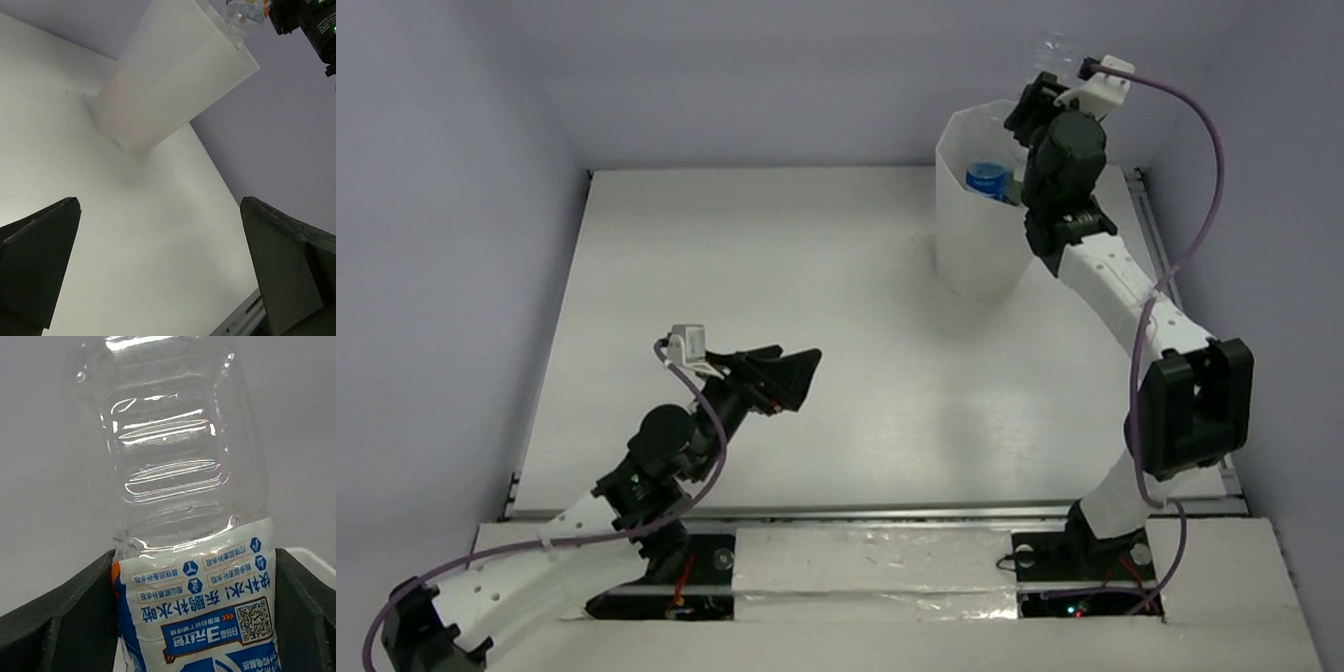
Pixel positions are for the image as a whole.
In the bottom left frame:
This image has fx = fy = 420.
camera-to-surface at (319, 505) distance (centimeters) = 46.6
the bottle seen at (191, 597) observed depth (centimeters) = 11.5
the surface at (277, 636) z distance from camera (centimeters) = 12.7
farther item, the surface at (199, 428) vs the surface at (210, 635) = surface at (199, 428)
